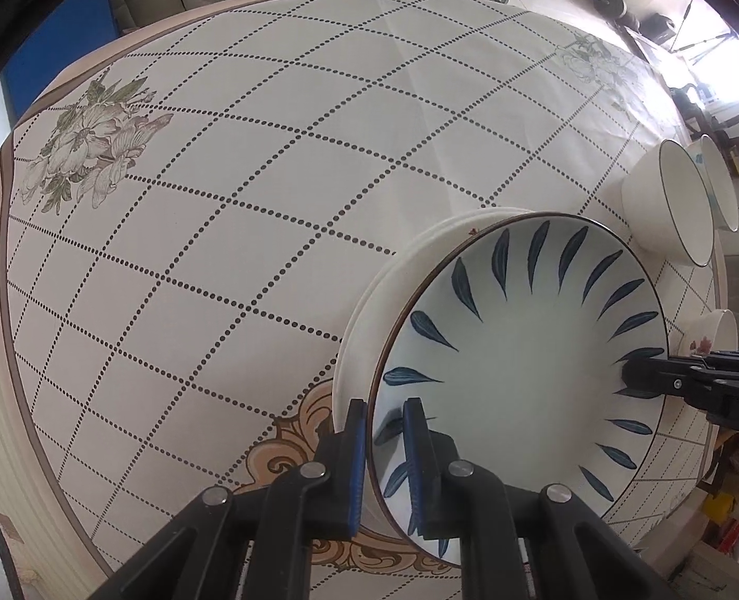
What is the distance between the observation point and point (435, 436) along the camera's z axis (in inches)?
3.58

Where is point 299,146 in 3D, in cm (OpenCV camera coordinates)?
(-4.3, -9.4, 17.7)

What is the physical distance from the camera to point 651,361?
0.406ft

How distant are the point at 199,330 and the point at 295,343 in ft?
0.196

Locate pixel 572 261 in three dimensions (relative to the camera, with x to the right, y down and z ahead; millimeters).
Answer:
(94, -19, 128)

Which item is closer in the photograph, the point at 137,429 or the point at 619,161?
the point at 137,429

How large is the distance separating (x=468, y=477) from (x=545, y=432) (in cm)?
10.4

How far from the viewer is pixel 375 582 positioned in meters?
0.177

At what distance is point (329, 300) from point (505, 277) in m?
0.095

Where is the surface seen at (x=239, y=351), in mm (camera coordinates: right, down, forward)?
(-75, 29, 172)

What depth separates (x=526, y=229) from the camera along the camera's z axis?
0.117 metres

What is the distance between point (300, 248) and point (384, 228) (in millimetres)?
49

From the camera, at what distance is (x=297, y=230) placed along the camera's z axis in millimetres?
176

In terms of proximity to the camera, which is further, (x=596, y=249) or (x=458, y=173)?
(x=458, y=173)

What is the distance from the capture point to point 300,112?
177mm

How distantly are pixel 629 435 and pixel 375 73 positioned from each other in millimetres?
282

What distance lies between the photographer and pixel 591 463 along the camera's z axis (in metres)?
0.135

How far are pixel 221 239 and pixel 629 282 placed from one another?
22.5 cm

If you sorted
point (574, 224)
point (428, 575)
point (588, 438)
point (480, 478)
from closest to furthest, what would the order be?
point (480, 478) < point (574, 224) < point (588, 438) < point (428, 575)

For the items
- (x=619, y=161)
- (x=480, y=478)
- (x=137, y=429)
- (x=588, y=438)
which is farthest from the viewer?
(x=619, y=161)

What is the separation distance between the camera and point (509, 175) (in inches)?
7.56

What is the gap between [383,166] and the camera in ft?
0.598

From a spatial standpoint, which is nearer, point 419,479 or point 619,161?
point 419,479
